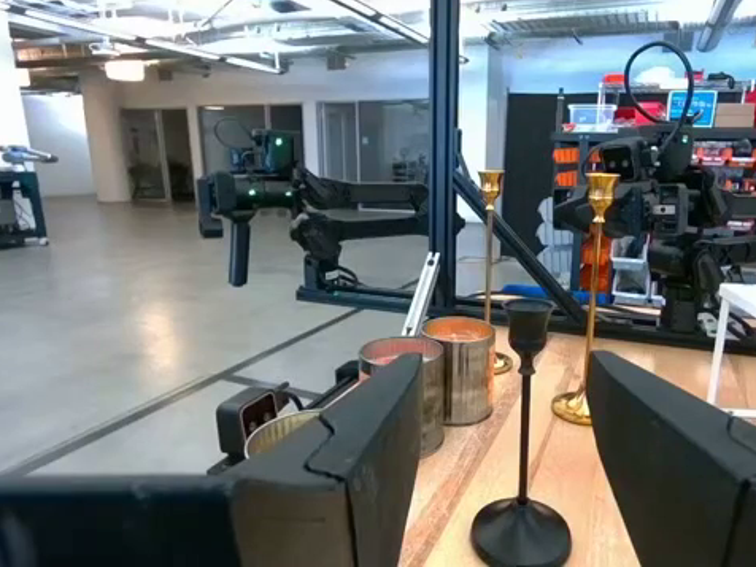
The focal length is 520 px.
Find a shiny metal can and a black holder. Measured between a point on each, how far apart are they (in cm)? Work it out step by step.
Shiny metal can: at (464, 335), depth ≈ 51.6 cm
Black holder: at (521, 537), depth ≈ 34.1 cm
Offset in the image plane ≈ 12.2 cm
Depth offset = 51.6 - 34.1 = 17.5 cm
Straight-line distance = √(offset in the image plane² + depth offset²) = √(12.2² + 17.5²) = 21.3 cm
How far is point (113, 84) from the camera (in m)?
4.950
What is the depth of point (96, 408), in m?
2.195
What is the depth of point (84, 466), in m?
1.802
